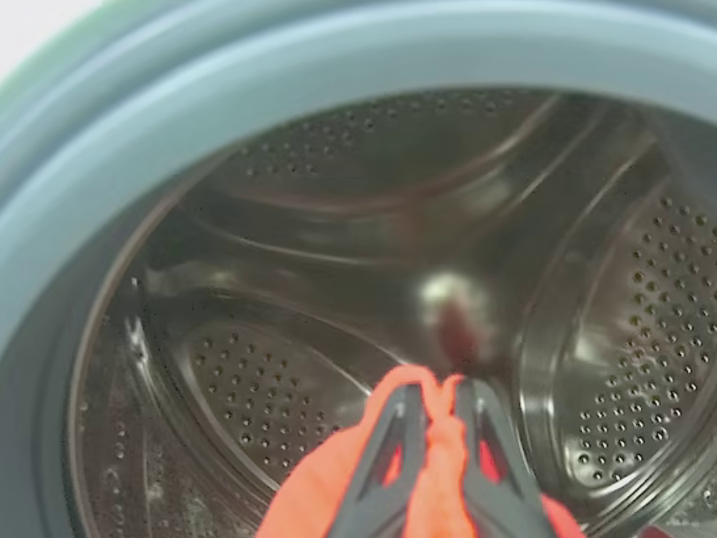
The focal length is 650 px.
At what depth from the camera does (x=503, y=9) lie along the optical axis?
11.4 centimetres

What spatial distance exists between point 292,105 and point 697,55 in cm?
7.6

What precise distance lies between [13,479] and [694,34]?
21.5 centimetres

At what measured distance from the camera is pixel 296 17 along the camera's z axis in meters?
0.123

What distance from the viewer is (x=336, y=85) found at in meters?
0.124

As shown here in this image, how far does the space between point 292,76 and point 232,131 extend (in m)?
0.016

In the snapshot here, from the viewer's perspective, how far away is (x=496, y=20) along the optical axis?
0.115 m

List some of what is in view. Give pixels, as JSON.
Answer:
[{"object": "clothes", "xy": [439, 495]}, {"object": "steel drum", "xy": [635, 352]}]

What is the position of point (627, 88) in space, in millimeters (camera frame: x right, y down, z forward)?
(50, -34, 115)

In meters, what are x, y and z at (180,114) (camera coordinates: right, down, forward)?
(-0.034, -0.029, 0.128)

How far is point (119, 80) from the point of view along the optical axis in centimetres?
12.9

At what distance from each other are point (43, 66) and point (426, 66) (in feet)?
0.243

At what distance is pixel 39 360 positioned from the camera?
0.644 ft

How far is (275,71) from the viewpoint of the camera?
124 mm

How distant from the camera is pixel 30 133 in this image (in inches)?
5.26
